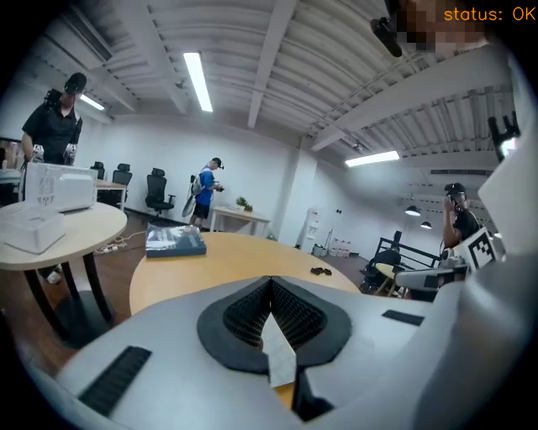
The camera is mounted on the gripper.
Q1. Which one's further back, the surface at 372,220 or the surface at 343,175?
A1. The surface at 372,220.

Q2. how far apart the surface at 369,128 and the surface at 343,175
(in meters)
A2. 1.81 m.

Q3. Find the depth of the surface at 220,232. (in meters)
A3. 0.90 m.

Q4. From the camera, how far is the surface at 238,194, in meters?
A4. 2.96 m.

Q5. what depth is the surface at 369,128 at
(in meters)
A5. 1.81 m.

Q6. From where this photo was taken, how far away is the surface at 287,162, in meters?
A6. 3.10 m.

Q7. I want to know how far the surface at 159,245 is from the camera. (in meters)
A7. 0.40 m.

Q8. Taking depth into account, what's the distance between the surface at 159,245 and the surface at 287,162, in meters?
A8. 3.19 m.

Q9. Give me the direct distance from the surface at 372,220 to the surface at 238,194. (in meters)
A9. 4.81 m.

